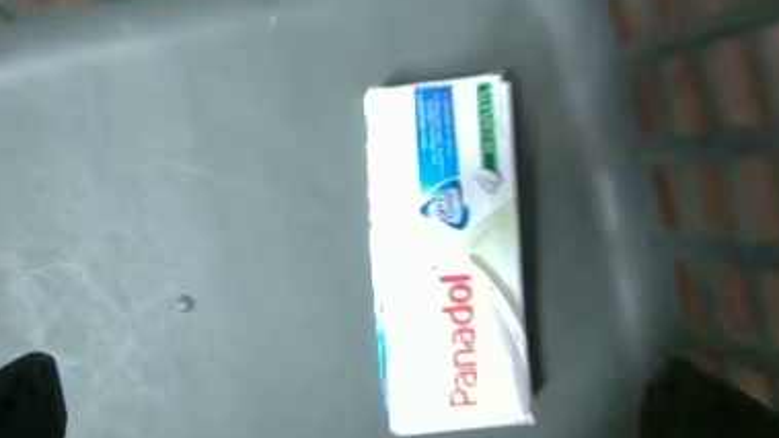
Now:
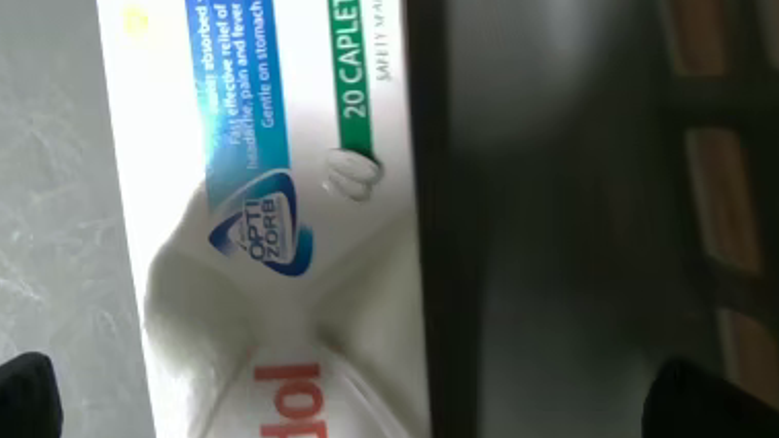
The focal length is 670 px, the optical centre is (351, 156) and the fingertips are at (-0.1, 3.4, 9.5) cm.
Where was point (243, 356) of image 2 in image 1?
[433, 270]
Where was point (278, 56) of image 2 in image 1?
[455, 124]
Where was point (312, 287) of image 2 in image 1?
[468, 235]
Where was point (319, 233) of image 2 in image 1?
[472, 208]
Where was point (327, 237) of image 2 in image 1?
[476, 210]
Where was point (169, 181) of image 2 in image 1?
[399, 183]
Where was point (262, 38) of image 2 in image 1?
[447, 116]
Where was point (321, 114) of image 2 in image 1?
[474, 151]
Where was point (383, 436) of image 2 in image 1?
[501, 314]
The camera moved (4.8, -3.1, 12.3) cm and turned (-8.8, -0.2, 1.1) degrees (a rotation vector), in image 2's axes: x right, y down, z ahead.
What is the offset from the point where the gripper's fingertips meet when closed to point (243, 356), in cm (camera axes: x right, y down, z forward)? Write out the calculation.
In image 1: (433, 270)
Lens distortion: small
Without the rotation = (433, 270) rotated by (8.8, 0.2, -1.1) degrees = (435, 164)
Shift in x = 435 - 243 = 192 px
Pixels from centre = 435 - 351 = 84 px
Depth = (focal length × move right - pixels from centre × move ahead) / shift = (670 × 4.8 - 84 × 12.3) / 192 = (3216 - 1033.2) / 192 = 2182.8 / 192 = 11.4 cm
Right of the camera = (x - centre x) × depth / focal length = (243 - 351) × 11.4 / 670 = -1.8 cm
Down from the camera = (y - centre y) × depth / focal length = (356 - 156) × 11.4 / 670 = 3.4 cm
From the fingertips = (right, down, depth) - fingertips = (-1.8, 3.4, 11.4) - (-0.1, 3.4, 9.5) = (-1.7, 0.0, 1.9) cm
Between the fingers? no
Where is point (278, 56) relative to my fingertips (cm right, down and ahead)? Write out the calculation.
In image 1: (455, 124)
Lens distortion: small
Without the rotation = (455, 124) rotated by (8.8, 0.2, -1.1) degrees = (458, 17)
Shift in x = 458 - 278 = 180 px
Pixels from centre = 458 - 351 = 107 px
Depth = (focal length × move right - pixels from centre × move ahead) / shift = (670 × 4.8 - 107 × 12.3) / 180 = (3216 - 1316.1) / 180 = 1899.9 / 180 = 10.6 cm
Right of the camera = (x - centre x) × depth / focal length = (278 - 351) × 10.6 / 670 = -1.2 cm
Down from the camera = (y - centre y) × depth / focal length = (56 - 156) × 10.6 / 670 = -1.6 cm
From the fingertips = (right, down, depth) - fingertips = (-1.2, -1.6, 10.6) - (-0.1, 3.4, 9.5) = (-1.1, -5.0, 1.1) cm
Between the fingers? no
